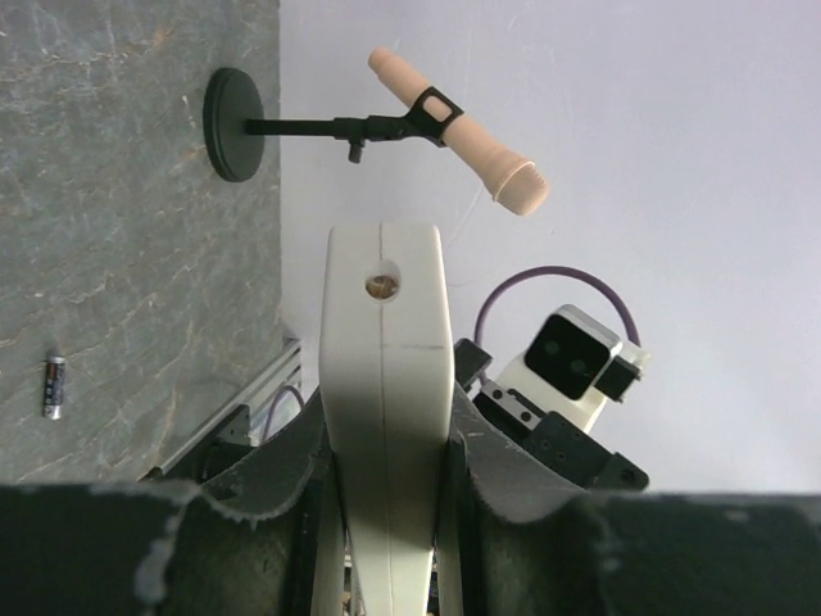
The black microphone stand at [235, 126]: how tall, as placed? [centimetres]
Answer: ~20.0 cm
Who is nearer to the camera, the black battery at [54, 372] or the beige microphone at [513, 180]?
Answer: The black battery
